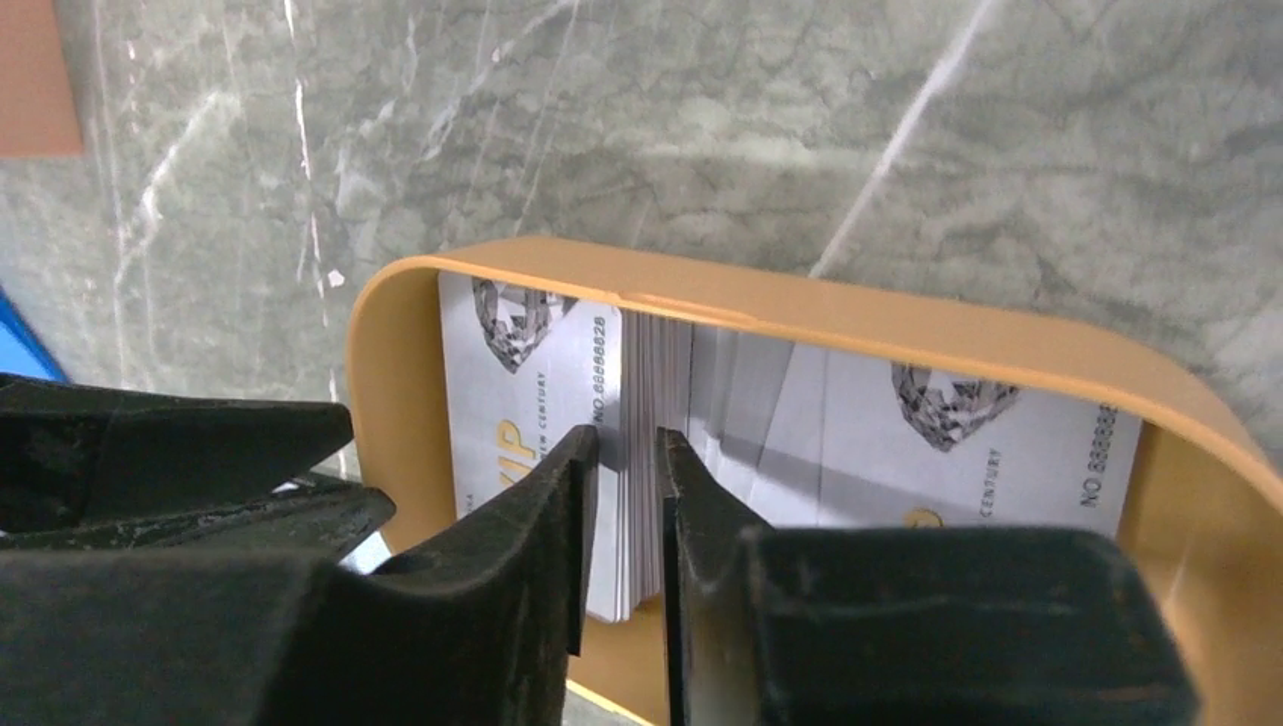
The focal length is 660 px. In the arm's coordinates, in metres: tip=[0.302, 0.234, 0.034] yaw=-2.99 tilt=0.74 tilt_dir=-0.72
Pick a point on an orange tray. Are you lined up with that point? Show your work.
Orange tray: at (1186, 468)
Where the gripper would land, going straight down: (628, 442)
Gap right in the picture ≈ 0.101 m
Gap up in the picture ≈ 0.013 m (measured parallel to the ground, though from here the point appears below the landing spot)
Picture right, in the arm's axes = (cos(yaw), sin(yaw)) = (cos(-2.99), sin(-2.99)) = (-0.989, -0.151)
Picture up, in the arm's axes = (-sin(yaw), cos(yaw)) = (0.151, -0.989)
Move = gap right × picture right + gap up × picture up = 0.101 × (-0.989, -0.151) + 0.013 × (0.151, -0.989) = (-0.098, -0.028) m
Target = tip + move = (0.302, 0.234) + (-0.098, -0.028) = (0.204, 0.206) m
Distance to move = √((-0.098)² + (-0.028)²) = 0.102 m
Lined up (within 0.02 m)? 0.102 ≥ 0.02, so no
